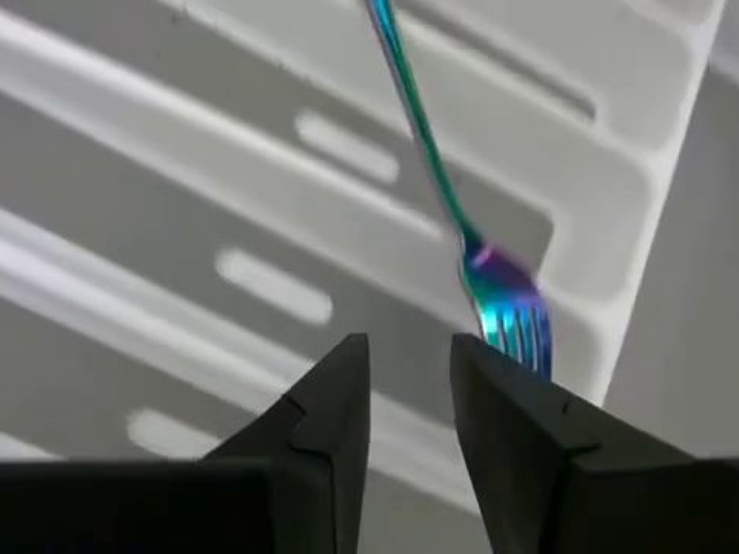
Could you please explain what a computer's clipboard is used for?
It temporarily holds copied or cut data so that it can be pasted elsewhere.
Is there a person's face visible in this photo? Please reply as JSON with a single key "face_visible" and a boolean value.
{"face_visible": false}
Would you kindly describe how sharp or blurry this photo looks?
Somewhat blurry and soft
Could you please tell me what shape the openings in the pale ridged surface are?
Elongated with rounded ends
Of the teal fork @ (434, 170) and the spot at pixel (13, 317), which has the smaller depth?
The nearer one is the spot at pixel (13, 317).
